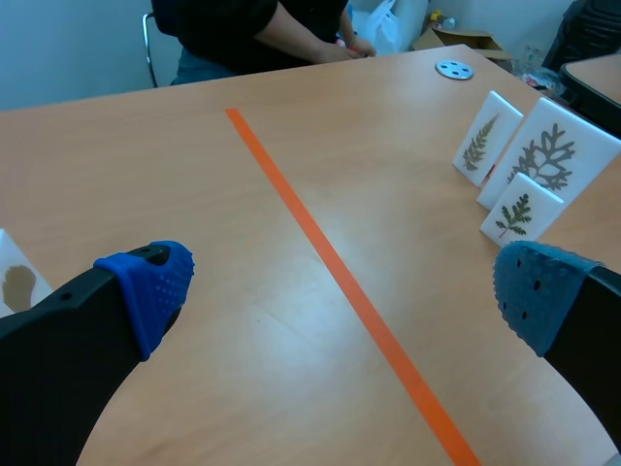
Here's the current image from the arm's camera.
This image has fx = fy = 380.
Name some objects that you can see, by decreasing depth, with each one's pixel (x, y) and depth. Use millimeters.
- cardboard box: [484, 44]; 2040 mm
- black chair: [589, 28]; 1725 mm
- white plastic bag: [380, 28]; 1689 mm
- white tile with leaf: [494, 125]; 485 mm
- white tile with leaf: [524, 210]; 417 mm
- white tile with leaf: [563, 152]; 405 mm
- orange tape strip: [440, 421]; 320 mm
- white tile with leaf: [22, 286]; 290 mm

